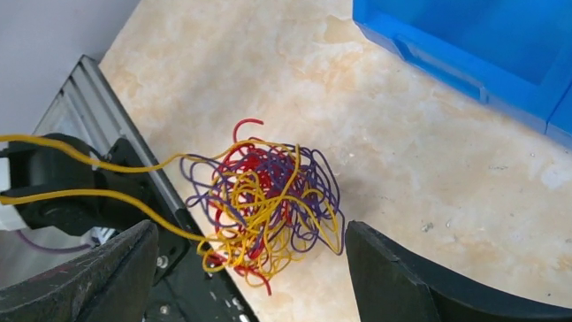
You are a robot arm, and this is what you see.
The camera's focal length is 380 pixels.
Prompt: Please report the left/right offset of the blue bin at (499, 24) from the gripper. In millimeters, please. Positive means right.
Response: 180

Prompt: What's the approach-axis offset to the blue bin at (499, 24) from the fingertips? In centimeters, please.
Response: 18.7

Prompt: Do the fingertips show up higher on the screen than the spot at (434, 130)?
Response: no

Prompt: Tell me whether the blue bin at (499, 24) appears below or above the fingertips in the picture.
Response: above

